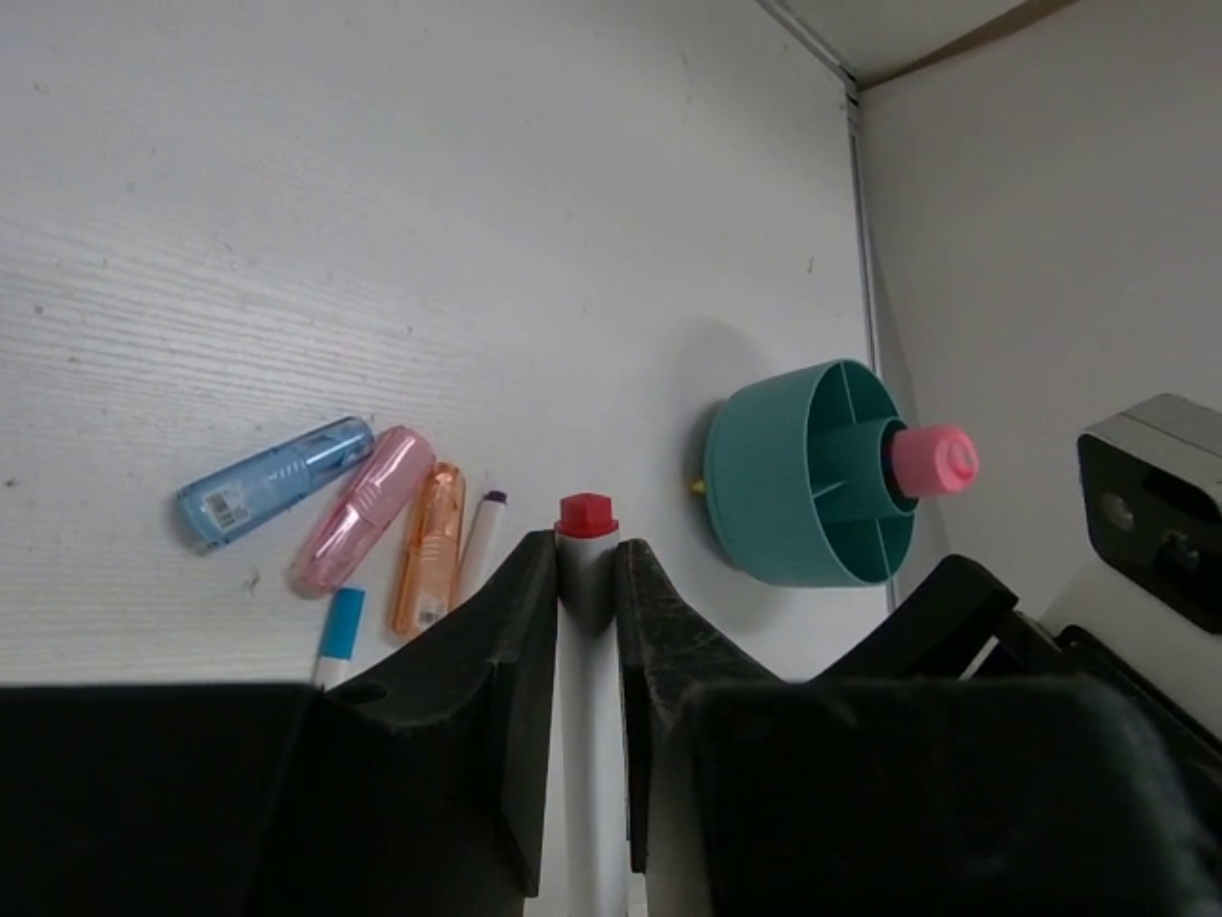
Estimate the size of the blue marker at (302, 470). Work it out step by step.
Real size ≈ 8.4 cm
Edges: (185, 524), (373, 438)
Size in pixels = √((373 - 185)² + (524 - 438)²) = 207 px
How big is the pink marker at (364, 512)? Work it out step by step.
Real size ≈ 8.5 cm
Edges: (310, 591), (418, 434)
Size in pixels = √((418 - 310)² + (591 - 434)²) = 191 px
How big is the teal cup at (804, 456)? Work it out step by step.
Real size ≈ 13.4 cm
Edges: (792, 374), (823, 585)
Size in pixels = √((823 - 792)² + (585 - 374)²) = 213 px
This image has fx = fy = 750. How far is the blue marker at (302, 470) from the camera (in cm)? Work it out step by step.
Distance = focal length · real size / size in pixels = 750 · 8.4 / 207 = 30.4 cm
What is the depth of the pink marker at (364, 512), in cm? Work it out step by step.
Distance = focal length · real size / size in pixels = 750 · 8.5 / 191 = 33.4 cm
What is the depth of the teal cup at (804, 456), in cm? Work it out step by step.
Distance = focal length · real size / size in pixels = 750 · 13.4 / 213 = 47.2 cm
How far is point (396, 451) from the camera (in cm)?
34.2
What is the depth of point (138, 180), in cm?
29.2
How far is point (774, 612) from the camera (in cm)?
55.7
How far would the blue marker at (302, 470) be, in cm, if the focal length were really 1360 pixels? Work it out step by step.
Distance = focal length · real size / size in pixels = 1360 · 8.4 / 207 = 55.2 cm
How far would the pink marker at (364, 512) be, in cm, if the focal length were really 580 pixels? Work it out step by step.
Distance = focal length · real size / size in pixels = 580 · 8.5 / 191 = 25.8 cm
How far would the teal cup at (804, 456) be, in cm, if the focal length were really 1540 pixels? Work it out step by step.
Distance = focal length · real size / size in pixels = 1540 · 13.4 / 213 = 96.9 cm
